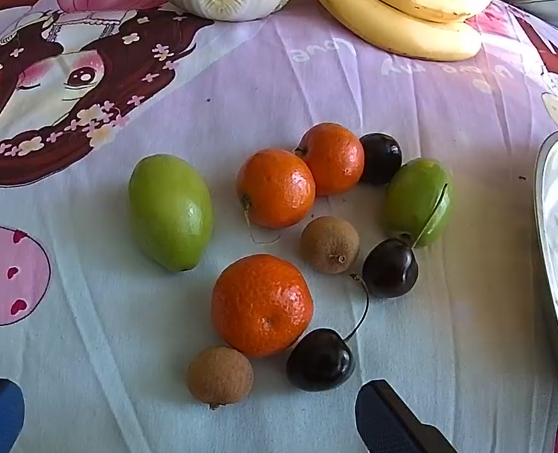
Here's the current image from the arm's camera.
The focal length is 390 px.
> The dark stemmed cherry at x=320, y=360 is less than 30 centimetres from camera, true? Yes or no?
Yes.
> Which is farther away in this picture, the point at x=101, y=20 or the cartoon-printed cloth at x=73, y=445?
the point at x=101, y=20
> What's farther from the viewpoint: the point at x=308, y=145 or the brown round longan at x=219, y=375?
The point at x=308, y=145, it's more distant.
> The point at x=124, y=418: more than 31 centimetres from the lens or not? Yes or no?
No.
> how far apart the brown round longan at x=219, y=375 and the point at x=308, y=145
Just about 11.5 centimetres.
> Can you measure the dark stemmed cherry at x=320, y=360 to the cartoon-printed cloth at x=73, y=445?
The distance is about 10.8 centimetres.
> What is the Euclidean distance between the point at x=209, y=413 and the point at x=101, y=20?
Around 29.4 centimetres.
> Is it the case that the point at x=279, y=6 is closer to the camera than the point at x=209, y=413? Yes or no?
No.
